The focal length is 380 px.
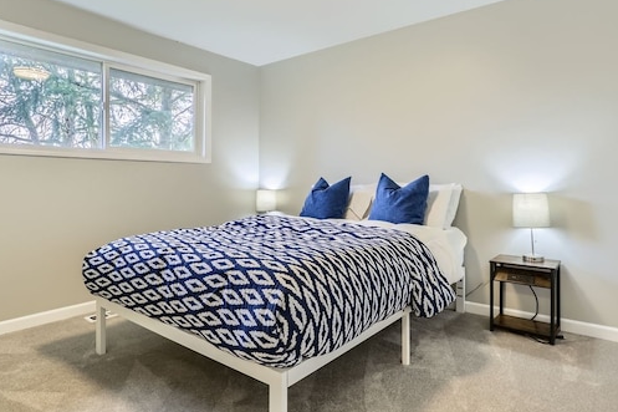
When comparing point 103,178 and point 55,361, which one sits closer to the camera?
point 55,361

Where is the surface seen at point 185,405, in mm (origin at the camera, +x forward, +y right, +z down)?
(1850, -578, 935)

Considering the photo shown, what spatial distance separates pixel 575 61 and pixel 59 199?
3.94m

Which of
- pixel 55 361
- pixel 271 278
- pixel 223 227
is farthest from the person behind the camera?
pixel 223 227

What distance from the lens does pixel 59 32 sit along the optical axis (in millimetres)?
2894

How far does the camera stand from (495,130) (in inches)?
115

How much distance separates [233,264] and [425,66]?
101 inches

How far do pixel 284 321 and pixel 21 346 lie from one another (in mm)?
2131

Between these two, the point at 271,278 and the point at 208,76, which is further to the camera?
the point at 208,76

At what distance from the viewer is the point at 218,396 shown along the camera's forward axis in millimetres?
1916

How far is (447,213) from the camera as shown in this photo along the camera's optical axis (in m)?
2.94

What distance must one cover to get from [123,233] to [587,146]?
3701mm

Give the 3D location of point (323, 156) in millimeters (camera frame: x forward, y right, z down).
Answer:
(3975, 164, -534)

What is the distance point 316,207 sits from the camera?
338cm

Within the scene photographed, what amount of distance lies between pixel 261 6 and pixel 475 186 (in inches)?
88.1

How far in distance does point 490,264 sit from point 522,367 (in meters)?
0.76

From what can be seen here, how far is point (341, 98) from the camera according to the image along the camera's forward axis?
3.79 m

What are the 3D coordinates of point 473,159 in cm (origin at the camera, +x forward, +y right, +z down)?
(303, 135, -38)

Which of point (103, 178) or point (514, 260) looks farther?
point (103, 178)

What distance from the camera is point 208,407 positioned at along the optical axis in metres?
1.83

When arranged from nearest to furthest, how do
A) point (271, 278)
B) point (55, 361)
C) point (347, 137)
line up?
point (271, 278) → point (55, 361) → point (347, 137)

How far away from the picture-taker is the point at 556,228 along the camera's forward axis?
2.67 metres

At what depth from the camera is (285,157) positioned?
4312 millimetres
